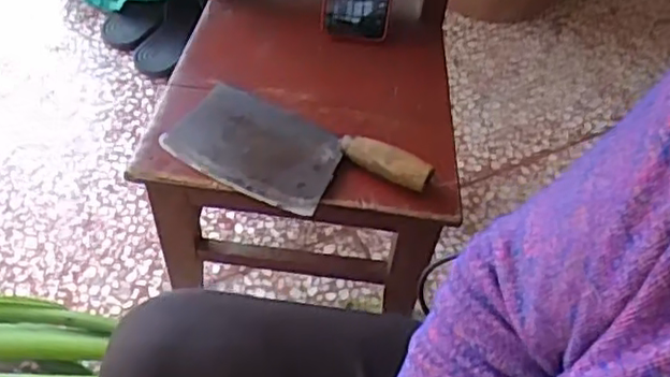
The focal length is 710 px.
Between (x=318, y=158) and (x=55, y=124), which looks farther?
(x=55, y=124)

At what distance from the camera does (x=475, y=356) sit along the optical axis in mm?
347

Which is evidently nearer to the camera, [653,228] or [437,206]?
[653,228]

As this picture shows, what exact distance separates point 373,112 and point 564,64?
62.9cm

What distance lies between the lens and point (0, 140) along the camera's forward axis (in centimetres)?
105.6

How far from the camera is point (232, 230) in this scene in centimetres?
104.4

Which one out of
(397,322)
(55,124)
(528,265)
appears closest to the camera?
(528,265)

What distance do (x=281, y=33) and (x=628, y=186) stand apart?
0.590m

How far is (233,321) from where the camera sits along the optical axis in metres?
0.498

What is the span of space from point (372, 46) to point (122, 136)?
47.9cm

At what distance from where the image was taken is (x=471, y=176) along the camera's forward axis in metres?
1.129

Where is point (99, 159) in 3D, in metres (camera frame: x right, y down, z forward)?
(-0.357, -0.044, 1.058)

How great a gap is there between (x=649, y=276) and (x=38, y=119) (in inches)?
39.95

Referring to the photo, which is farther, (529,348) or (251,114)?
(251,114)

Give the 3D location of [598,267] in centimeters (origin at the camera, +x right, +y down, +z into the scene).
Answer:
(9.9, 3.0, 27.7)

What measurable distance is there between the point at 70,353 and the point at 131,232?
203mm

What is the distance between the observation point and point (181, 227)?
78.3 cm

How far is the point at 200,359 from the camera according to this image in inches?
18.64

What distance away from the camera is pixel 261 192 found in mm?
681

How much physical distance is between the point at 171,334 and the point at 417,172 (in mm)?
307

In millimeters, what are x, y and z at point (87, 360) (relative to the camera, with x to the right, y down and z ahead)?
(-310, 215, 886)

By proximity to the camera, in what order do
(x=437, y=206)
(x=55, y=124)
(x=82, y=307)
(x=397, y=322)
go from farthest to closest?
(x=55, y=124) > (x=82, y=307) > (x=437, y=206) > (x=397, y=322)

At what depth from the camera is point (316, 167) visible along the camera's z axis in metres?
0.699
